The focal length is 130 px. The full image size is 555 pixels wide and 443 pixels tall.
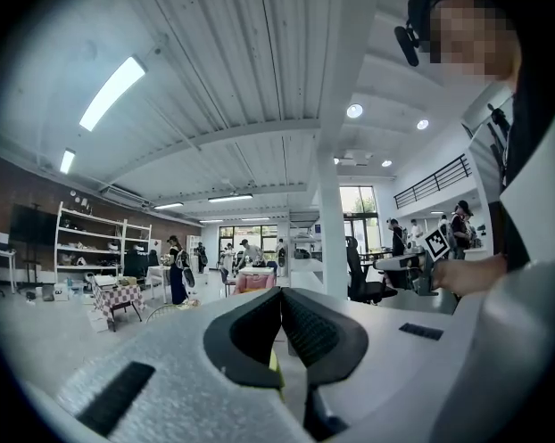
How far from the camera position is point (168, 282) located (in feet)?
8.228

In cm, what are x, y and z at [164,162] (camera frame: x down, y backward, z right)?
(-119.2, -215.8, -228.9)

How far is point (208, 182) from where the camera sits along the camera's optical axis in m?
3.187

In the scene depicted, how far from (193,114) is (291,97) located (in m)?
1.244

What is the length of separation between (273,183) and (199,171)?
1.790 m

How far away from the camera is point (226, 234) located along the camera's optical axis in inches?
199.64

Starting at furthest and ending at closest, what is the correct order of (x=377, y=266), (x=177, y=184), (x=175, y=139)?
1. (x=177, y=184)
2. (x=175, y=139)
3. (x=377, y=266)

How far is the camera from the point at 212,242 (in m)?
5.109

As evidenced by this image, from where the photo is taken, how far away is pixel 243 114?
4.657 ft

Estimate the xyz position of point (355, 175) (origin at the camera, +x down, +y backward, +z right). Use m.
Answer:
(-2.319, -5.969, 3.873)

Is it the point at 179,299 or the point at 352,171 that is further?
the point at 352,171

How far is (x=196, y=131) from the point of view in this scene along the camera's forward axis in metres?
1.593

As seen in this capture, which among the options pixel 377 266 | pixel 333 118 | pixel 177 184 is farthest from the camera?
pixel 177 184

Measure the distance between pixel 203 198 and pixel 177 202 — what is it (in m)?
0.827

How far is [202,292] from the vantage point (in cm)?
343.7

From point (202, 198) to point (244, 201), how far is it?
1.369m

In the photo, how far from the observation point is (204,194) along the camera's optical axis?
12.290 ft

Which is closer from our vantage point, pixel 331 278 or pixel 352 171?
pixel 331 278

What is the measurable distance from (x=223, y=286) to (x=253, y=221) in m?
2.572

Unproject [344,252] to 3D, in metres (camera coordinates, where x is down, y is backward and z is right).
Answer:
(0.376, -1.496, 0.806)

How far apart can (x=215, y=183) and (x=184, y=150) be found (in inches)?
63.75

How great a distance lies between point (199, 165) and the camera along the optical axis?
8.038 ft

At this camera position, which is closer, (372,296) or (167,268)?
(372,296)
